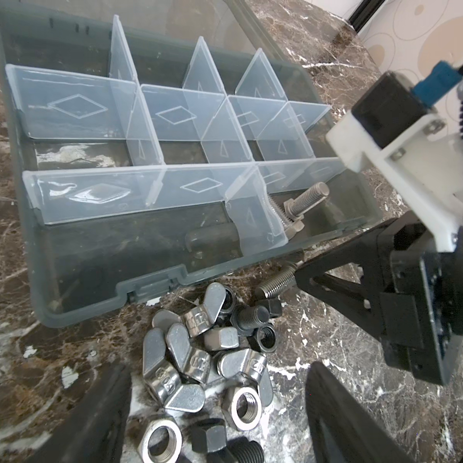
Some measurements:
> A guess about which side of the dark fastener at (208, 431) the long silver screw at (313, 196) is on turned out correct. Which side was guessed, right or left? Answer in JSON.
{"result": "right"}
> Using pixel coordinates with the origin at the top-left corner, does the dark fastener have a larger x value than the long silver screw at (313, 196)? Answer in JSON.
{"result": "no"}
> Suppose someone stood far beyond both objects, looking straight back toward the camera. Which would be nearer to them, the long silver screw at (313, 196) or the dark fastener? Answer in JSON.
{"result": "the long silver screw"}
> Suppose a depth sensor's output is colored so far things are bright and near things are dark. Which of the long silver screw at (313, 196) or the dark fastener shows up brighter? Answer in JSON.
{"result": "the long silver screw"}
